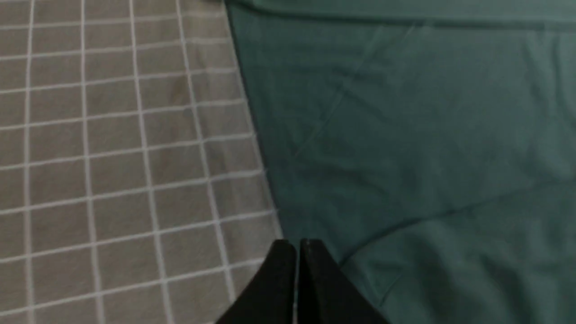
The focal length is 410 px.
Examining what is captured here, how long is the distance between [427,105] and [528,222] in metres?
0.137

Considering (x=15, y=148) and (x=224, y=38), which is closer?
(x=15, y=148)

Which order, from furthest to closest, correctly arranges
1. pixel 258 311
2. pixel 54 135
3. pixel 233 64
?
pixel 233 64 → pixel 54 135 → pixel 258 311

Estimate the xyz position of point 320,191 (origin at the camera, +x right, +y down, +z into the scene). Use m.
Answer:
(0.026, 0.021, 0.346)

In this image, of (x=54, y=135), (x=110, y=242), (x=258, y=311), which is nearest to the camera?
(x=258, y=311)

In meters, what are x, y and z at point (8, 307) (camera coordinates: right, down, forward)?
(-0.200, 0.100, 0.289)

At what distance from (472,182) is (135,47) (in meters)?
0.341

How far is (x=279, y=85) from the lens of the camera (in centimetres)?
39.4

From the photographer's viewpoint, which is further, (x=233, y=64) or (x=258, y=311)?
(x=233, y=64)

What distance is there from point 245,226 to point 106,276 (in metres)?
0.108

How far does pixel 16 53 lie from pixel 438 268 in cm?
42.2

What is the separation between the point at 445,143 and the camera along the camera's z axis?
1.247ft

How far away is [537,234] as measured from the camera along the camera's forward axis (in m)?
0.343

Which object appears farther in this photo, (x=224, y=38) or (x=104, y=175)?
(x=224, y=38)

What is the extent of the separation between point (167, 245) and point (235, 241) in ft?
0.171

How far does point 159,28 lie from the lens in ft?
1.357

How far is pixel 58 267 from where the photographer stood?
302mm

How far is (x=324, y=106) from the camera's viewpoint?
0.387 m

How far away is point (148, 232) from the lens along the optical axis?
31.8cm

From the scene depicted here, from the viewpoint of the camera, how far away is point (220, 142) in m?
0.359

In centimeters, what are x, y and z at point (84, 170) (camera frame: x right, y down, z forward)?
(-16.9, 0.3, 33.6)

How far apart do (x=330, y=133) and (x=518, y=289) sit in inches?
7.83

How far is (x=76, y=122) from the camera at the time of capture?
0.355 meters
